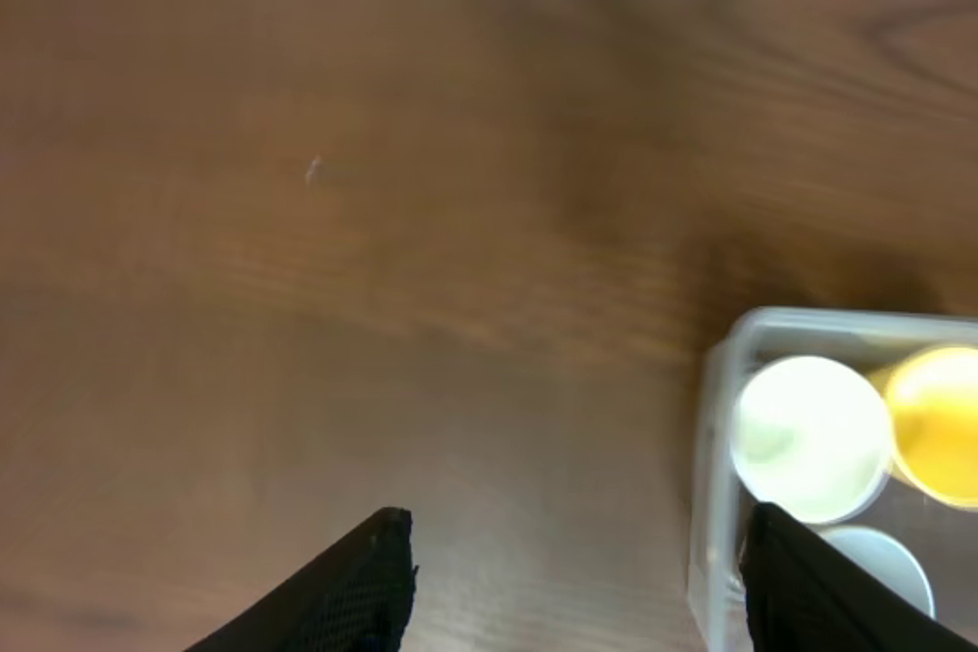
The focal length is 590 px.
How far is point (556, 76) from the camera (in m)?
0.388
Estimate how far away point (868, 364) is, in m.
0.320
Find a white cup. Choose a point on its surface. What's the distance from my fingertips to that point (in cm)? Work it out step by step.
Where the fingertips would meet: at (559, 536), depth ≈ 9.5 cm
White cup: at (812, 444), depth ≈ 28.3 cm
Ahead = object depth - fingertip depth = 28.3 - 9.5 = 18.8 cm
Right of the fingertips ≈ 12.0 cm
Down from the fingertips ≈ 2.3 cm
Straight-line distance = sqrt(ahead^2 + right^2 + down^2) = sqrt(18.8^2 + 12.0^2 + 2.3^2) = 22.4 cm
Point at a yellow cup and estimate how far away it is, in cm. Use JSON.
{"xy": [973, 441], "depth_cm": 29.1}
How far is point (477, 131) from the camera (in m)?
0.383
